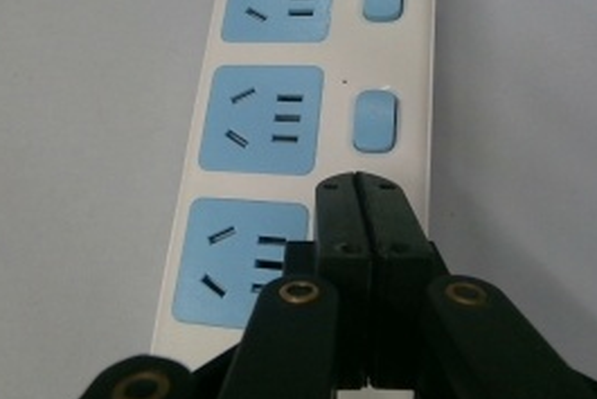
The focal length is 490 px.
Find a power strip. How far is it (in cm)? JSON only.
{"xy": [312, 104], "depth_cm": 14.0}
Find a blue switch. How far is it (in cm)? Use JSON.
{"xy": [375, 111], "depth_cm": 13.5}
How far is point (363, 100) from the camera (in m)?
0.14
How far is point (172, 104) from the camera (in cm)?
18.4
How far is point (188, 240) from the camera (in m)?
0.14
